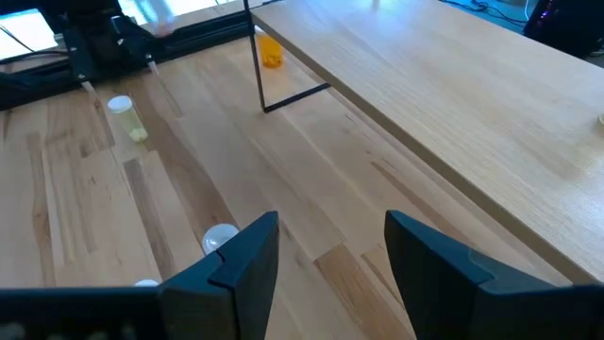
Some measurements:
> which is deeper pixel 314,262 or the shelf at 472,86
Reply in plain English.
Comparing how far pixel 314,262 and the shelf at 472,86 are from the camera, the farther is pixel 314,262.
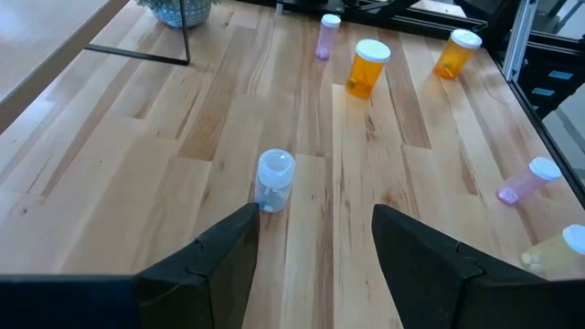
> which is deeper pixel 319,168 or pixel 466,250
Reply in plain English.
Comparing how far pixel 319,168 and pixel 466,250 are from the camera, the farther is pixel 319,168.
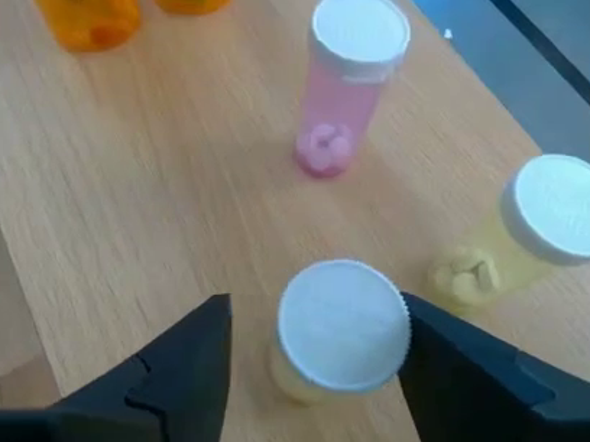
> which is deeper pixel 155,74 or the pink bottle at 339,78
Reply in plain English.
Comparing how far pixel 155,74 and the pink bottle at 339,78 are from the camera, the farther is pixel 155,74.
